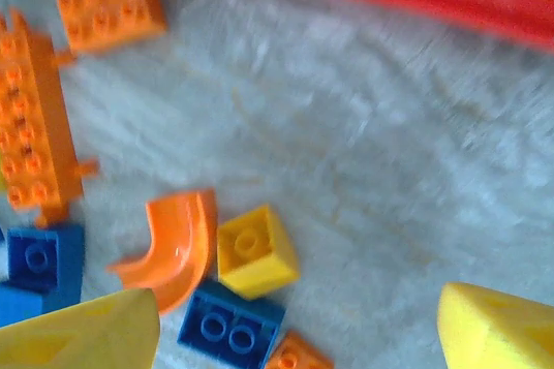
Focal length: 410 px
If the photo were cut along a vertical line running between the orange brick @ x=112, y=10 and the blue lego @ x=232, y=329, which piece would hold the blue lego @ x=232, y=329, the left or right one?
Right.
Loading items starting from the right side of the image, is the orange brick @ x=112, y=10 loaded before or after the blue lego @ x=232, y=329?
After.
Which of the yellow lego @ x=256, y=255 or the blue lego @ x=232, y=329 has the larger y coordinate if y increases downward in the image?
The blue lego.
